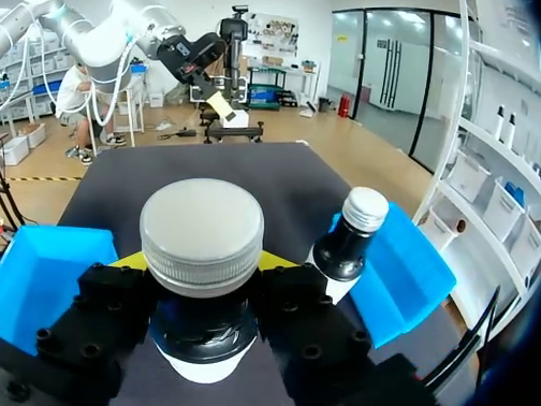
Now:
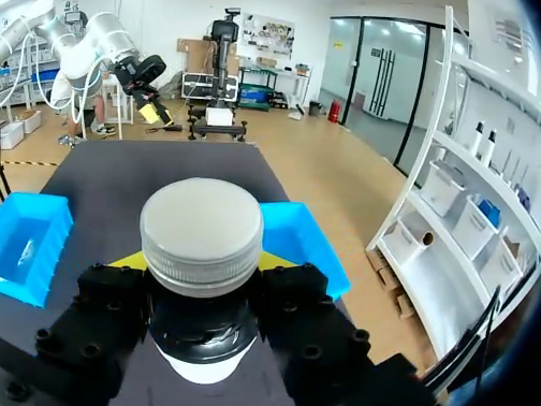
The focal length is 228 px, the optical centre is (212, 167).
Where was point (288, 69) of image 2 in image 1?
[294, 66]
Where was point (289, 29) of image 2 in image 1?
[293, 26]
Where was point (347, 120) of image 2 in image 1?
[357, 114]
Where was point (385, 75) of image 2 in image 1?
[393, 66]
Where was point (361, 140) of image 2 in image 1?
[373, 133]
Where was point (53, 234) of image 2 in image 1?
hidden
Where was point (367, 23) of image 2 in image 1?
[370, 14]
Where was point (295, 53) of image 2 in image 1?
[300, 50]
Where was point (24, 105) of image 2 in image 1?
[27, 119]
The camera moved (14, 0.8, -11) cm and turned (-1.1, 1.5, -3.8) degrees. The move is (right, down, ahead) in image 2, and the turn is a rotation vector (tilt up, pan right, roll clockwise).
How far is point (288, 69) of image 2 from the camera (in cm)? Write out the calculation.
In image 1: (294, 66)
Lens distortion: too large to triangulate
Depth ≈ 419.1 cm
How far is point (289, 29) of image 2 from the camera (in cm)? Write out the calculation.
In image 1: (293, 26)
Lens distortion: too large to triangulate
Depth ≈ 378.1 cm
